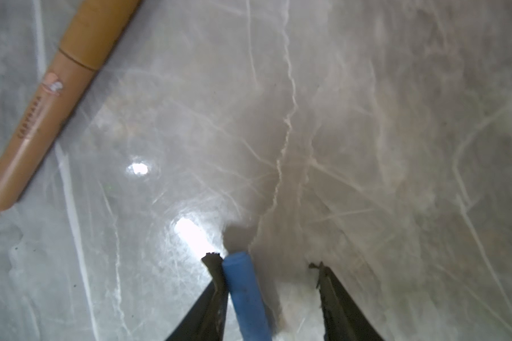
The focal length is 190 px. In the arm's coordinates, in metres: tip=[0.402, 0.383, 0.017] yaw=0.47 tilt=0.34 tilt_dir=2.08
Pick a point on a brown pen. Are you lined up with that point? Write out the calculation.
Brown pen: at (50, 97)
Going straight down, the gripper lands at: (270, 273)
Gap right in the image ≈ -0.092 m
Gap up in the image ≈ 0.080 m
Image right, in the arm's axes = (cos(yaw), sin(yaw)) = (cos(0.47), sin(0.47)) = (0.892, 0.453)
Image up, in the arm's axes = (-sin(yaw), cos(yaw)) = (-0.453, 0.892)
Move = gap right · image right + gap up · image up = -0.092 · (0.892, 0.453) + 0.080 · (-0.453, 0.892) = (-0.118, 0.030) m
Goal = tip + move = (0.402, 0.383) + (-0.118, 0.030) = (0.284, 0.413) m
Length of the move = √((-0.118)² + 0.030²) = 0.122 m
Lined up (within 0.02 m)? 0.122 ≥ 0.02, so no
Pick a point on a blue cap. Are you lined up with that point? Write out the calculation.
Blue cap: at (245, 291)
Going straight down, the gripper lands at: (270, 273)
Gap right in the image ≈ -0.012 m
Gap up in the image ≈ -0.001 m
Image right, in the arm's axes = (cos(yaw), sin(yaw)) = (cos(0.47), sin(0.47)) = (0.892, 0.453)
Image up, in the arm's axes = (-sin(yaw), cos(yaw)) = (-0.453, 0.892)
Move = gap right · image right + gap up · image up = -0.012 · (0.892, 0.453) + (-0.001) · (-0.453, 0.892) = (-0.010, -0.006) m
Goal = tip + move = (0.402, 0.383) + (-0.010, -0.006) = (0.392, 0.377) m
Length of the move = √((-0.010)² + (-0.006)²) = 0.012 m
Lined up (within 0.02 m)? 0.012 < 0.02, so yes
